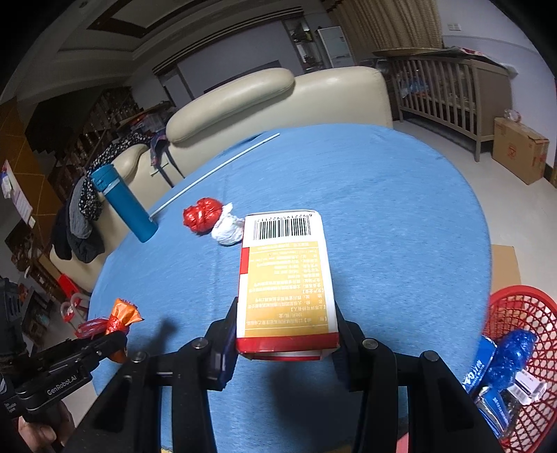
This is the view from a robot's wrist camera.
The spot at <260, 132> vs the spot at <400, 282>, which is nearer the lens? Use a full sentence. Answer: In the comparison between the spot at <260, 132> and the spot at <400, 282>, the closer to the camera is the spot at <400, 282>.
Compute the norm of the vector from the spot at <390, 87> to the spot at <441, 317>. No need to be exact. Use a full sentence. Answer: Measured in 3D, the distance from the spot at <390, 87> to the spot at <441, 317> is 107 in.
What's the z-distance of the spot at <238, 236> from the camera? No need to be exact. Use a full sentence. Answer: The spot at <238, 236> lies at roughly 12 in from the camera.
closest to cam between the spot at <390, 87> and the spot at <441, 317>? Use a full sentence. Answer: Between the spot at <390, 87> and the spot at <441, 317>, the one closer to the camera is the spot at <441, 317>.
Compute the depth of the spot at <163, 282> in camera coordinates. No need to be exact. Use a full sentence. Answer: The camera's distance to the spot at <163, 282> comes out to 13 in.
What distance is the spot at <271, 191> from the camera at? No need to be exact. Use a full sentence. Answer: The range from the camera to the spot at <271, 191> is 15 in.
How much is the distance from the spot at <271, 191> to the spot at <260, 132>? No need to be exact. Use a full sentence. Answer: The real-world distance between the spot at <271, 191> and the spot at <260, 132> is approximately 18 in.
